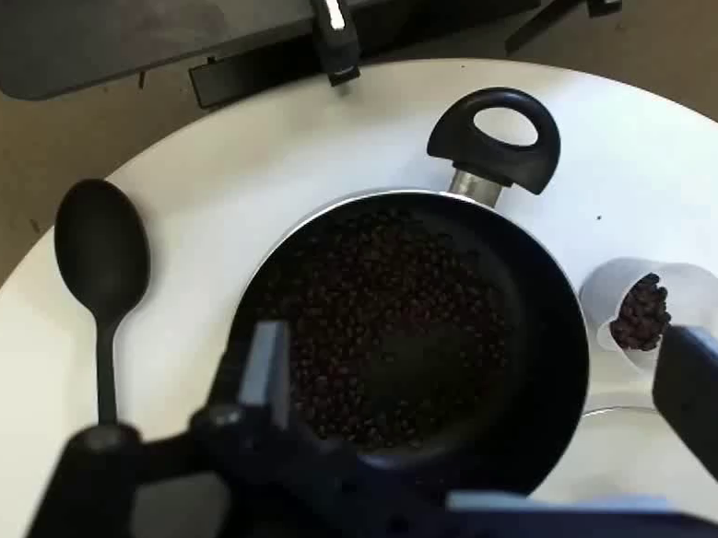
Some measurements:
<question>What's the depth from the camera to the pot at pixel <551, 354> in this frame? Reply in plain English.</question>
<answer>The distance between the lens and the pot at pixel <551, 354> is 52.8 centimetres.</answer>
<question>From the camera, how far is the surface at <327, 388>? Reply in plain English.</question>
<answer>The surface at <327, 388> sits 56.9 centimetres from the camera.</answer>
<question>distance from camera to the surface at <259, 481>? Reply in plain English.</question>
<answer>Relative to the camera, the surface at <259, 481> sits at a depth of 9.9 centimetres.</answer>
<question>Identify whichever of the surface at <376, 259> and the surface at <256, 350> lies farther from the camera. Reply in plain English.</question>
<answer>Between the surface at <376, 259> and the surface at <256, 350>, the more distant from the lens is the surface at <376, 259>.</answer>
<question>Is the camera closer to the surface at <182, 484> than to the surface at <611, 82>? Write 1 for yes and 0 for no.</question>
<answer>1</answer>
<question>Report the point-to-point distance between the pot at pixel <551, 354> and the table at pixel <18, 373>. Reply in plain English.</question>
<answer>Measured point to point, the pot at pixel <551, 354> and the table at pixel <18, 373> are 43.9 centimetres apart.</answer>
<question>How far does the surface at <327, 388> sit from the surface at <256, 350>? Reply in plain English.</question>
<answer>The distance of the surface at <256, 350> from the surface at <327, 388> is about 43.6 centimetres.</answer>
